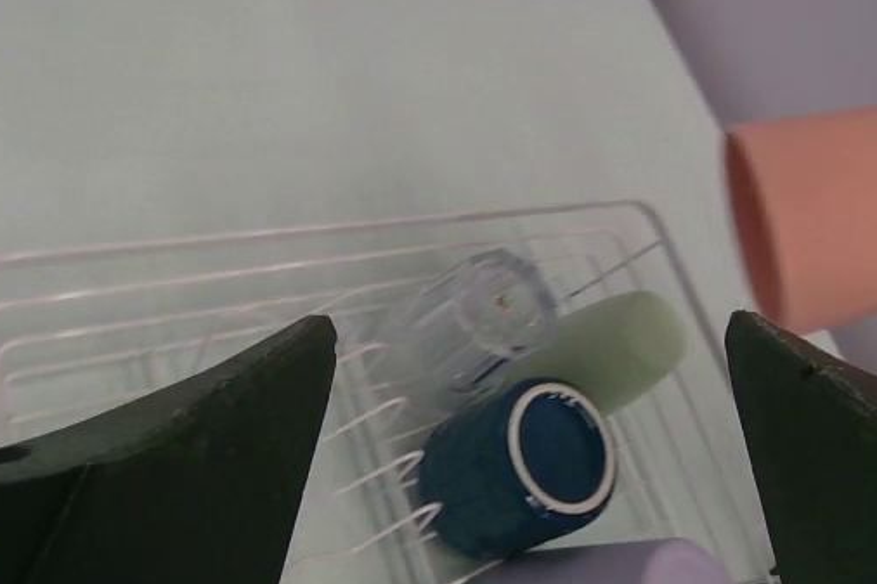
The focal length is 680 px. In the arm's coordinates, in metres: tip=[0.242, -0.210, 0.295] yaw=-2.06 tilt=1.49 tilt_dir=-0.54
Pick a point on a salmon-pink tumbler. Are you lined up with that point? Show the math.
Salmon-pink tumbler: at (867, 215)
Spot straight below the gripper: (224, 542)
Error right in the picture ≈ 0.120 m
Error up in the picture ≈ 0.065 m
Picture right, in the arm's axes = (cos(yaw), sin(yaw)) = (cos(-2.06), sin(-2.06)) = (-0.470, -0.883)
Picture up, in the arm's axes = (-sin(yaw), cos(yaw)) = (0.883, -0.470)
Move = error right · picture right + error up · picture up = 0.120 · (-0.470, -0.883) + 0.065 · (0.883, -0.470) = (0.001, -0.137) m
New position = tip + move = (0.242, -0.210) + (0.001, -0.137) = (0.243, -0.347) m
Distance to move = √(0.001² + (-0.137)²) = 0.137 m
Lined up (within 0.02 m)? 0.137 ≥ 0.02, so no
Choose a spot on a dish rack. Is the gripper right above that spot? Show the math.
Dish rack: at (92, 328)
Spot straight below the gripper: (224, 542)
Error right in the picture ≈ -0.091 m
Error up in the picture ≈ 0.096 m
Picture right, in the arm's axes = (cos(yaw), sin(yaw)) = (cos(-2.06), sin(-2.06)) = (-0.470, -0.883)
Picture up, in the arm's axes = (-sin(yaw), cos(yaw)) = (0.883, -0.470)
Move = error right · picture right + error up · picture up = -0.091 · (-0.470, -0.883) + 0.096 · (0.883, -0.470) = (0.128, 0.035) m
New position = tip + move = (0.242, -0.210) + (0.128, 0.035) = (0.370, -0.175) m
Distance to move = √(0.128² + 0.035²) = 0.133 m
Lined up (within 0.02 m)? 0.133 ≥ 0.02, so no
